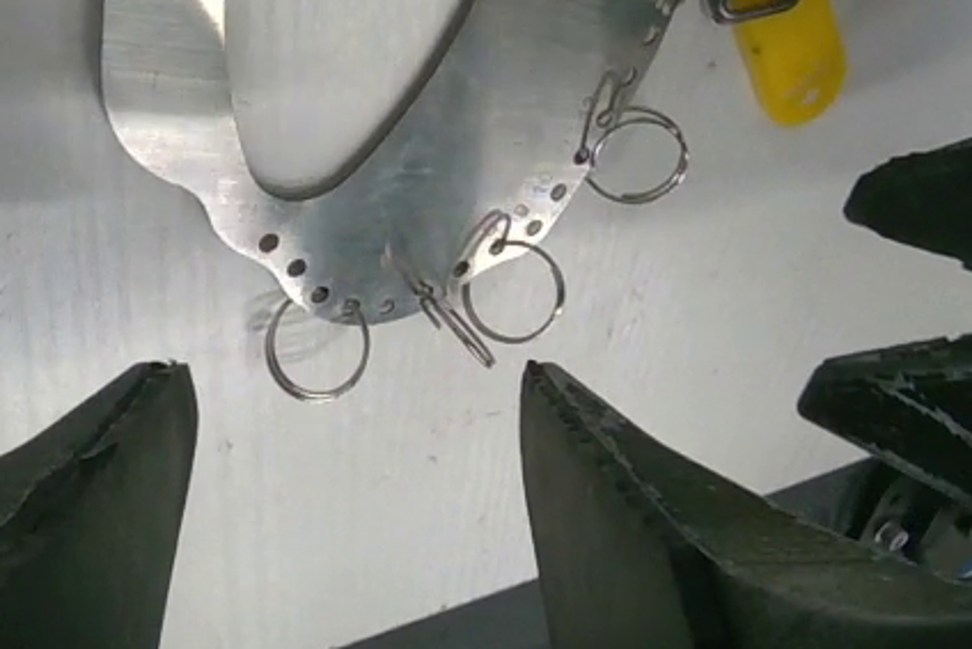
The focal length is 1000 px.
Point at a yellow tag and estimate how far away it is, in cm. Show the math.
Pixel: (789, 53)
Opposite edges: (745, 62), (839, 33)
Span in the image = √((839 - 745)² + (62 - 33)²) = 98 px
Actual span ≈ 2.4 cm
Depth = focal length · actual span / span in the image = 1000 · 2.4 / 98 = 24.5 cm
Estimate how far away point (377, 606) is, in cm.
28.6
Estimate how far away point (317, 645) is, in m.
0.284
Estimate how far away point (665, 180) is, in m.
0.245
